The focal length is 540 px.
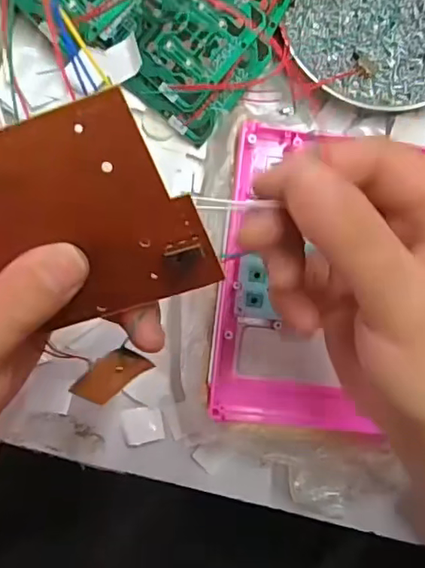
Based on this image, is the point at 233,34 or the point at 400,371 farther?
the point at 233,34

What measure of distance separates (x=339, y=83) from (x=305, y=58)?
0.086ft

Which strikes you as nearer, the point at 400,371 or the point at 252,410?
the point at 400,371

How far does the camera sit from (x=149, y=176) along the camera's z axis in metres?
0.162

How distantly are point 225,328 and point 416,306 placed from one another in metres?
0.149

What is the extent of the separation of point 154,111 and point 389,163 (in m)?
0.188

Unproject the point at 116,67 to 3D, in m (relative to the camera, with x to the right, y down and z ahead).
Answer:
(-0.057, -0.129, 0.317)

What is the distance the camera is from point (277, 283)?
19.2 centimetres

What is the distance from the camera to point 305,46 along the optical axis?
1.064 feet

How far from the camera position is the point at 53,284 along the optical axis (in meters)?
0.173

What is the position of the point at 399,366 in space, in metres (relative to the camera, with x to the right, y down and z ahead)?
(0.059, 0.026, 0.169)

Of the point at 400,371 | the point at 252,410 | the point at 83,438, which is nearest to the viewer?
the point at 400,371

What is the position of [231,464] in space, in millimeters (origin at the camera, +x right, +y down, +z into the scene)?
(12, 111, 339)

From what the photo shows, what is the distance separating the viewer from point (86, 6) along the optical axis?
305 mm

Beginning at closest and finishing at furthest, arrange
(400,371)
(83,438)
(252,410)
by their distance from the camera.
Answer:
(400,371) → (252,410) → (83,438)

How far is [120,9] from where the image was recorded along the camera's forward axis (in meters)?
0.309

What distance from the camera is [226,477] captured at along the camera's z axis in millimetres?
338

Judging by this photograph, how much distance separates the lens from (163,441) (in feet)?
1.094

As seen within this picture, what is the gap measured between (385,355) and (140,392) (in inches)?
7.66

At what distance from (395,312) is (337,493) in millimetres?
178

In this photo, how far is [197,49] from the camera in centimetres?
30.7

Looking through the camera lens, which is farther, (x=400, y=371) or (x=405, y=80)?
(x=405, y=80)

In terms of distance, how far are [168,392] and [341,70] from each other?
22.6cm
